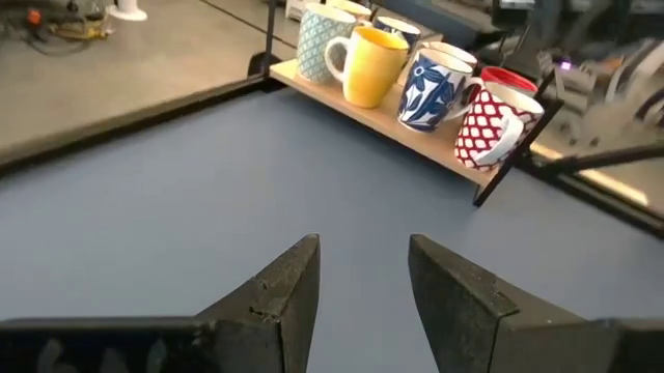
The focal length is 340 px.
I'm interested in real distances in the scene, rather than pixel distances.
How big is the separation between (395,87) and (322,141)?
216 millimetres

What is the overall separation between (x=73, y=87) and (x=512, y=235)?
7.663ft

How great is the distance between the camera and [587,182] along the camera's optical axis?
0.602 metres

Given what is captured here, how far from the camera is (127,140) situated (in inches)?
15.52

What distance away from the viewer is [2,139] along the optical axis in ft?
4.839

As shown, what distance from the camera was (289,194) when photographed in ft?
1.307

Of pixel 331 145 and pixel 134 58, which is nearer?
pixel 331 145

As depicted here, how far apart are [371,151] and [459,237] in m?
0.183

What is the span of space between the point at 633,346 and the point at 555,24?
42.2cm

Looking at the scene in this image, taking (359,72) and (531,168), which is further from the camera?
(531,168)

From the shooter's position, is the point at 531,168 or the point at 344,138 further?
the point at 531,168

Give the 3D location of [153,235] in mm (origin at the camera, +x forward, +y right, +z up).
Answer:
(308, -168, -43)

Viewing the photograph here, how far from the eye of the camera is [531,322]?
0.056 metres

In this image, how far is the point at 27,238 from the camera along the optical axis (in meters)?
0.275

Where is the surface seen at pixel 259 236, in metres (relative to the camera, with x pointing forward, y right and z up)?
(0.339, -0.076, -0.048)

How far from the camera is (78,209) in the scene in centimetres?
30.7

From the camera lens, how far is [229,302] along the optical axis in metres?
0.064

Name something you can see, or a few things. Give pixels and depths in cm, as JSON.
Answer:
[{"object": "red-patterned mug", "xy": [486, 126], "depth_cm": 42.8}, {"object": "blue-patterned mug", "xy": [431, 88], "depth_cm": 47.0}, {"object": "yellow mug", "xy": [375, 63], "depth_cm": 48.1}]
